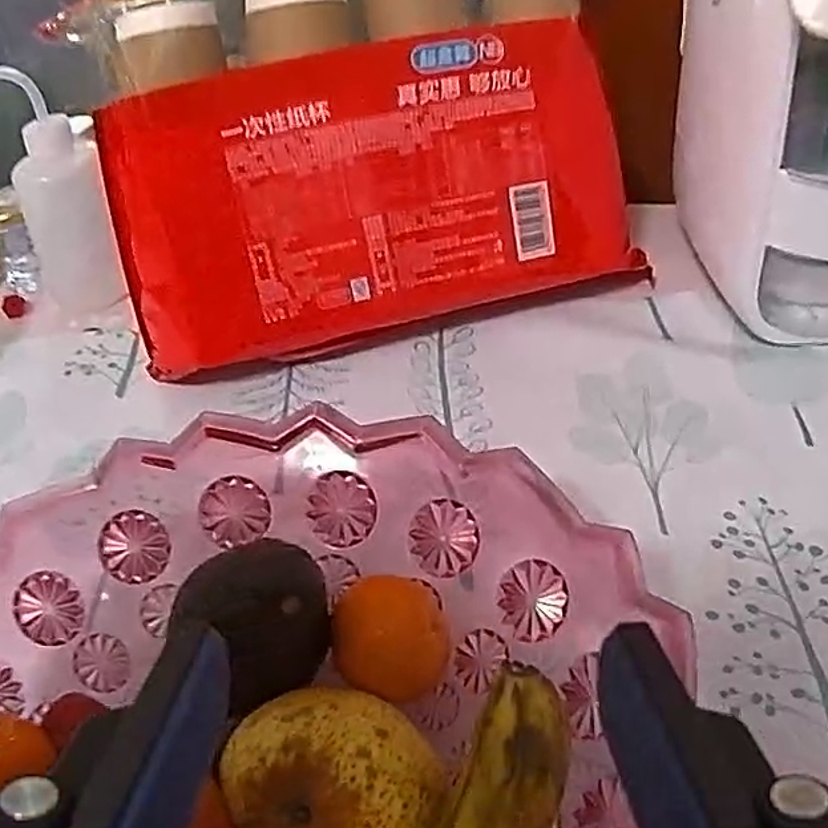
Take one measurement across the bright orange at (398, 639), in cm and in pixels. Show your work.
Actual size ≈ 3.9 cm
Edge pixels: (334, 639), (449, 639)
Size in pixels = 449 - 334 = 115 px
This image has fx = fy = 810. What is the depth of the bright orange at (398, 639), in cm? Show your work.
Depth = focal length × actual size / size in pixels = 810 × 3.9 / 115 = 27.5 cm
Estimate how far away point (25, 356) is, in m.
0.475
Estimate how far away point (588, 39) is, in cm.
40.4
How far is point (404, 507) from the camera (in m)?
0.310
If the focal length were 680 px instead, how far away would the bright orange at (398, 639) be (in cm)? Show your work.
Depth = focal length × actual size / size in pixels = 680 × 3.9 / 115 = 23.1 cm
